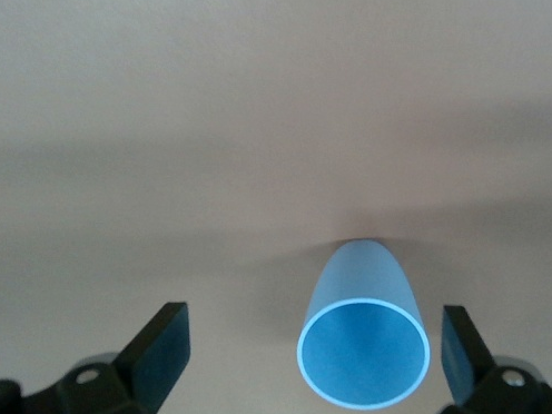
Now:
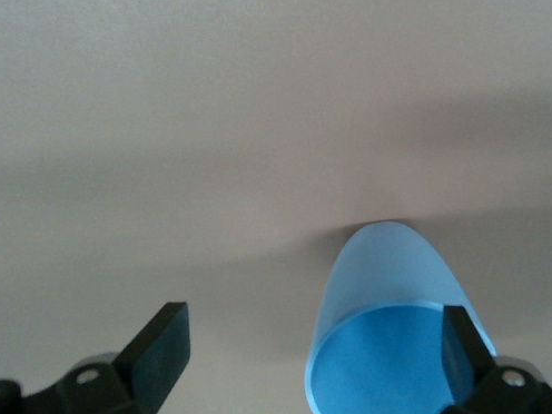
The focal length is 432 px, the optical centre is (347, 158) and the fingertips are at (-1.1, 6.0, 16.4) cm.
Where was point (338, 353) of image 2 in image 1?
[322, 336]
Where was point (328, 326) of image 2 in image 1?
[315, 312]
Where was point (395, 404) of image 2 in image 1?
[366, 381]
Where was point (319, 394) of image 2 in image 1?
[309, 367]
